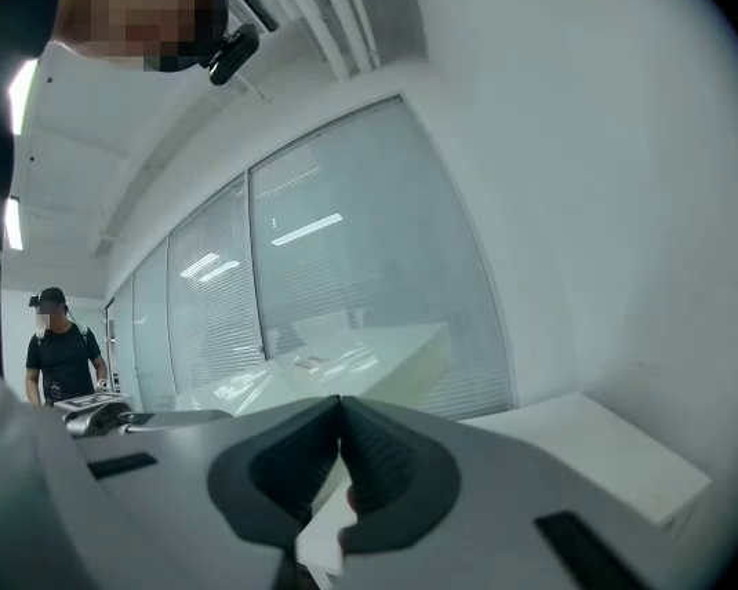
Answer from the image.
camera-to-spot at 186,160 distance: 1.48 meters
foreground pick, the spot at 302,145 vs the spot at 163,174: The spot at 302,145
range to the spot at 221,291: 1.10 meters
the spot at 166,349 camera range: 1.22 meters
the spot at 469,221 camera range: 0.79 meters
